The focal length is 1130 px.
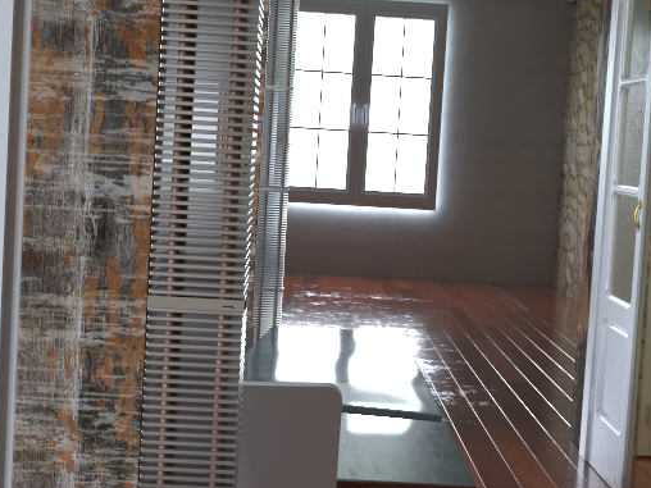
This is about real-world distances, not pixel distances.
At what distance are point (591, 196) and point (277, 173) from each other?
4.92ft

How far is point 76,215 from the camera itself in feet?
4.44

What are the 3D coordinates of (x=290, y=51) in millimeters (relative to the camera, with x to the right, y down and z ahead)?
(-137, -747, 4392)

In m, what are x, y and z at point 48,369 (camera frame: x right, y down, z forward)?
(-0.33, 0.15, 1.37)

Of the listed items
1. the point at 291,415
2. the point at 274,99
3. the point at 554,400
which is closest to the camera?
the point at 291,415

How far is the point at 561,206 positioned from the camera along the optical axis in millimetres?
10951

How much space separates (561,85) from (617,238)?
21.9ft

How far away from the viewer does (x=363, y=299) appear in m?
9.44

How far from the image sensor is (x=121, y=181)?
53.2 inches

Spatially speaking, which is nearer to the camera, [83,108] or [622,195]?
[83,108]

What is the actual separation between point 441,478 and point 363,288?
7937mm

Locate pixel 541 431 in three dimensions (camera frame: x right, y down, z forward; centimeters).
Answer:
(101, 87, 531)

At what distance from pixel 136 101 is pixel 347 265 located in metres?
9.80

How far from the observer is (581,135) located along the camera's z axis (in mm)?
10331

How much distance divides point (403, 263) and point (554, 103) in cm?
215

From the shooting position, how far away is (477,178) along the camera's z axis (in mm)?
11062

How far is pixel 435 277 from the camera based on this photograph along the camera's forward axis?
11146mm

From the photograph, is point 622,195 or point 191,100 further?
point 622,195

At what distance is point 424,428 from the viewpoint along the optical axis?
101 inches

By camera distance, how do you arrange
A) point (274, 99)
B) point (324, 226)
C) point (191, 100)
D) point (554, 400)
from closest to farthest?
point (191, 100) < point (274, 99) < point (554, 400) < point (324, 226)

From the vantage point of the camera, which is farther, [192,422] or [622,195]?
[622,195]

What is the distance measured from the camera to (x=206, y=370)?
1.36 m

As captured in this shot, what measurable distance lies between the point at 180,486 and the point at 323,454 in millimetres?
447
